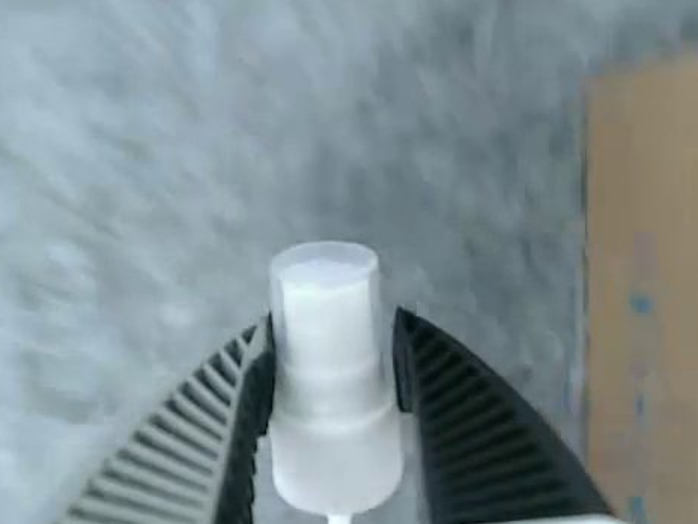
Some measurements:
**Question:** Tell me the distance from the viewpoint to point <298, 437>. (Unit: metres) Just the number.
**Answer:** 0.13

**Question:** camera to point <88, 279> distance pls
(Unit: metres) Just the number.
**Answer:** 0.19

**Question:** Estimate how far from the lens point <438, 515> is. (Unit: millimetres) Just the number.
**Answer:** 86

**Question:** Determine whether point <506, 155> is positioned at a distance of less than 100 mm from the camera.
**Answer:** No

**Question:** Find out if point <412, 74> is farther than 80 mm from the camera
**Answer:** Yes

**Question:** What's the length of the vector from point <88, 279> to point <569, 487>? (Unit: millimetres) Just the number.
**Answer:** 149

